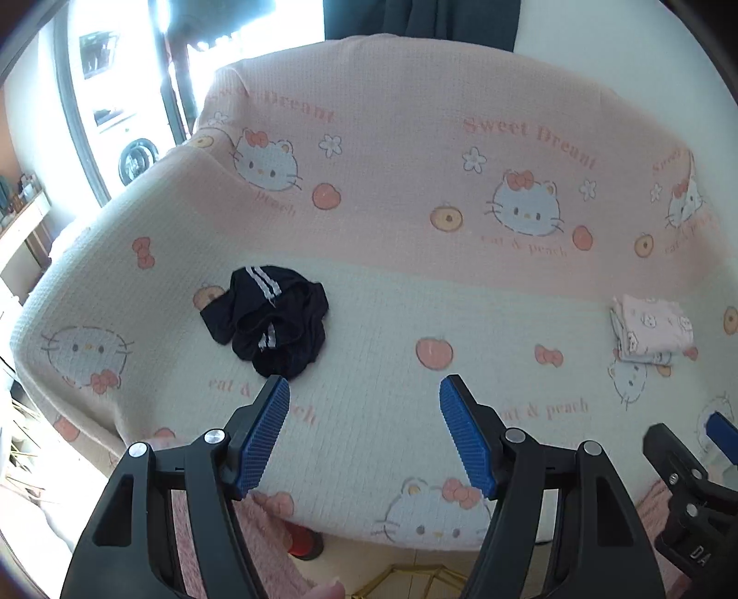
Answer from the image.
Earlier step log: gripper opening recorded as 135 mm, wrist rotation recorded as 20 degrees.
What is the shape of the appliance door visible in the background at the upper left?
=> Round
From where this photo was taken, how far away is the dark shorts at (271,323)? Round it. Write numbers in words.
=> Thirty-nine centimetres
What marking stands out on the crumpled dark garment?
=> White stripes
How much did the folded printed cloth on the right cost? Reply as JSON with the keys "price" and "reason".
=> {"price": null, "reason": "The price can't be told from the photo."}
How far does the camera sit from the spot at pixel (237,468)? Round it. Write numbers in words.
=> Six centimetres
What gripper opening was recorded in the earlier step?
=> The recorded gripper opening was 135 mm.
